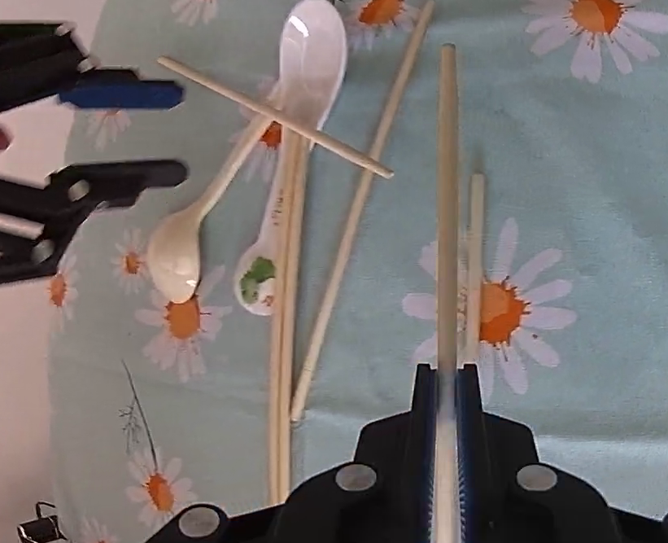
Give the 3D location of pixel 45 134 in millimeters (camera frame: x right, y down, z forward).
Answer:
(-902, -393, 1298)

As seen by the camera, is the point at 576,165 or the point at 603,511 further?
the point at 576,165

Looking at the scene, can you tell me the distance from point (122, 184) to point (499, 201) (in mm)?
154

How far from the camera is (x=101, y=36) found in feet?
1.095

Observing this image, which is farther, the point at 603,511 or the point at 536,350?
the point at 536,350

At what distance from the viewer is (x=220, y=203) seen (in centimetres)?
24.9

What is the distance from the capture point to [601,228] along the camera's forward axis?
0.536 feet

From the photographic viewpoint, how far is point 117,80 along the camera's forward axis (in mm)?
204

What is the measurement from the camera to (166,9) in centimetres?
29.7

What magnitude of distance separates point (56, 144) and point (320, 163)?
1.456 m

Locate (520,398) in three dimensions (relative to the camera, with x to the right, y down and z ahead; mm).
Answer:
(68, 48, 173)

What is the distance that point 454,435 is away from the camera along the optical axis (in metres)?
0.125

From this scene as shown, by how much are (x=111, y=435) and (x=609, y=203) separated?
11.79 inches

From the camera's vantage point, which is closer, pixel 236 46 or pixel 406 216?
pixel 406 216

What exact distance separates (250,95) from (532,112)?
0.472 ft

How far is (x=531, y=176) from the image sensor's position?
0.583ft

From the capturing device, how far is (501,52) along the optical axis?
0.187 metres

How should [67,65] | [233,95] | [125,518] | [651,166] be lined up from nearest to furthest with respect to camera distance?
[651,166], [67,65], [233,95], [125,518]

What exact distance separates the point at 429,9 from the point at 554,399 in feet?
0.574

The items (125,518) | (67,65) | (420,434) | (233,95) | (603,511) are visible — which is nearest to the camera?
(603,511)

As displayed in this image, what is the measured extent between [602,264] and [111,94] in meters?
0.221

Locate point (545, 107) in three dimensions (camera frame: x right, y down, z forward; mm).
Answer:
(81, -65, 177)

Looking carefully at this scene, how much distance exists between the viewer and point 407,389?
19.5cm
